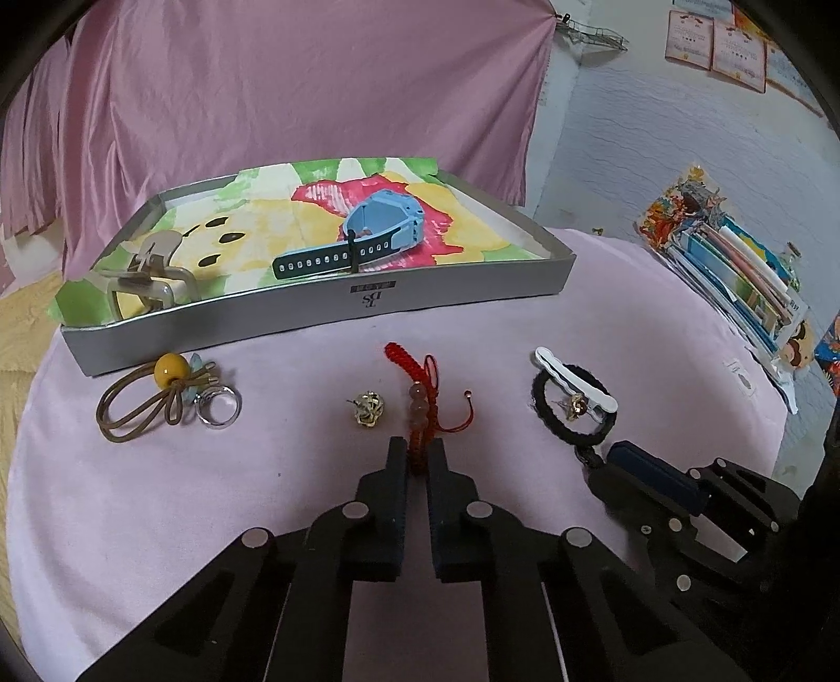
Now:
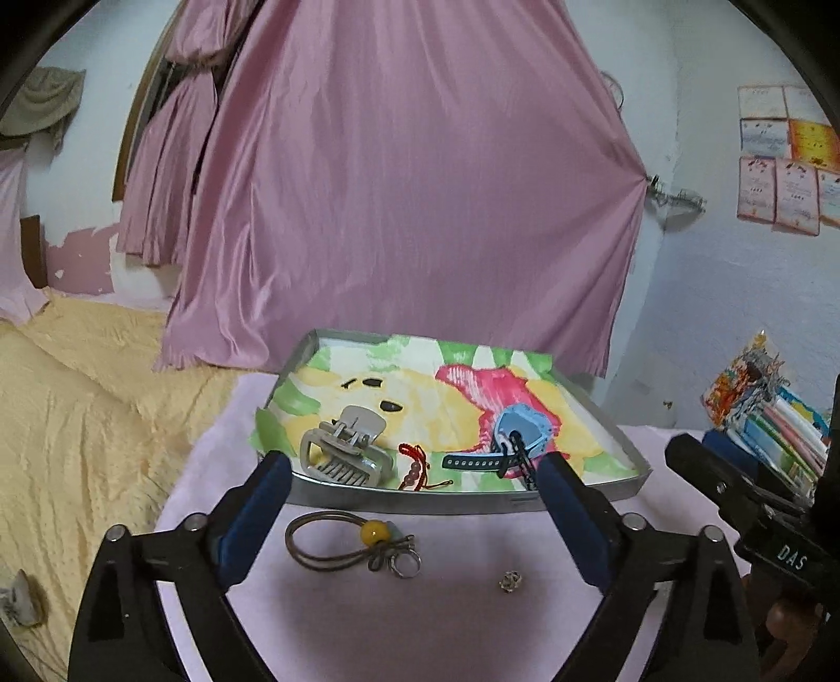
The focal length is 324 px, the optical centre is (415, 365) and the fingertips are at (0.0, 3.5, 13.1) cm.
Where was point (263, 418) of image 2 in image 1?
[76, 290]
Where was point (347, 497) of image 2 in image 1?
[150, 340]
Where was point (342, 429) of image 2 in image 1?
[132, 260]
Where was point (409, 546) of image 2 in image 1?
[212, 379]
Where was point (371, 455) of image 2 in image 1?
[169, 278]
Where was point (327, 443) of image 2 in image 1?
[122, 281]
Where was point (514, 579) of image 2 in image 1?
[374, 407]
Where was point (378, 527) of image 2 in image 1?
[169, 361]
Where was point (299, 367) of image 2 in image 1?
[138, 234]
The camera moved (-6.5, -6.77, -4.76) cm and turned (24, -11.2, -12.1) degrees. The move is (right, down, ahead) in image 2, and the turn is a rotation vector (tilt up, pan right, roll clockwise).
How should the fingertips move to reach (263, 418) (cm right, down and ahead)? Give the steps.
Match in image 1: (76, 290)
Lens distortion: too large to triangulate
Depth by eye ≈ 20.5 cm
Right of the camera ≈ -10.5 cm
Down from the camera ≈ 3.7 cm
From the fingertips = (right, down, depth) - fingertips = (-10.5, 3.7, 20.5) - (0.0, 3.5, 13.1) = (-10.5, 0.2, 7.4) cm
Between the fingers? no
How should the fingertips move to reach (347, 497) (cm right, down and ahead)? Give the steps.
Match in image 1: (150, 340)
Lens distortion: too large to triangulate
Depth by eye ≈ 18.8 cm
Right of the camera ≈ -4.3 cm
Down from the camera ≈ 8.3 cm
From the fingertips = (right, down, depth) - fingertips = (-4.3, 8.3, 18.8) - (0.0, 3.5, 13.1) = (-4.3, 4.8, 5.7) cm
Between the fingers? no
